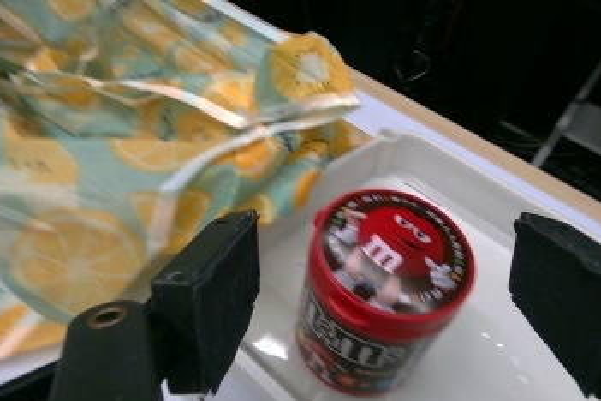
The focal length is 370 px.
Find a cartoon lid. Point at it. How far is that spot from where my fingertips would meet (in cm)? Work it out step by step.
Where the fingertips would meet: at (378, 227), depth ≈ 11.2 cm
Cartoon lid: at (396, 249), depth ≈ 14.0 cm
Forward = object depth - fingertip depth = 14.0 - 11.2 = 2.8 cm
Right of the fingertips ≈ 0.9 cm
Down from the fingertips ≈ 1.0 cm
Total distance = √(forward² + right² + down²) = √(2.8² + 0.9² + 1.0²) = 3.1 cm
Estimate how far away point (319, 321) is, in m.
0.15
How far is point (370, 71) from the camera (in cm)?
138.5
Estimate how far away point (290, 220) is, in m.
0.23
